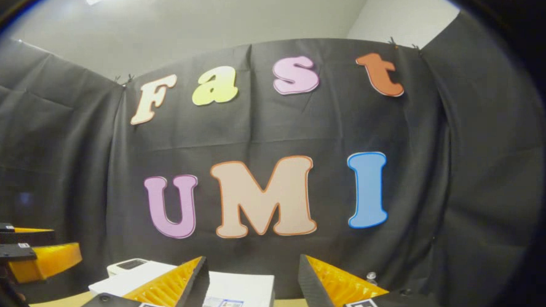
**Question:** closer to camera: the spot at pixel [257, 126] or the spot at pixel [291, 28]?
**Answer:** The spot at pixel [257, 126]

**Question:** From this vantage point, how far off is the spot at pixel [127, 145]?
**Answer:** Roughly 0.819 metres

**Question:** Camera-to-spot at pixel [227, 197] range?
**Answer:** Roughly 0.682 metres

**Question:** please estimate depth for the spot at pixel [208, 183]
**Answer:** Roughly 0.702 metres

